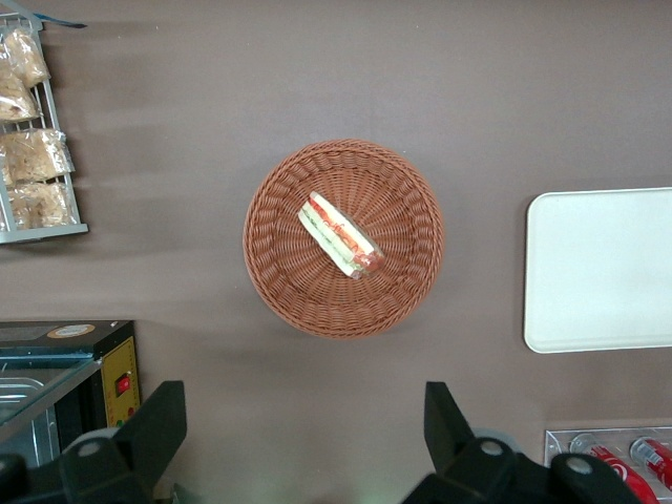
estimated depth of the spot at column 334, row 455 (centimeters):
67.6
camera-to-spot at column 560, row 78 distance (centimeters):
59.1
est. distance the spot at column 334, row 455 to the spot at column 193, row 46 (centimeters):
66.7
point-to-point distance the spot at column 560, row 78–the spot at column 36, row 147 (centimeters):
73.9
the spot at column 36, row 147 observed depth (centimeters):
54.1
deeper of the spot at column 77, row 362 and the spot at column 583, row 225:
spot at column 583, row 225
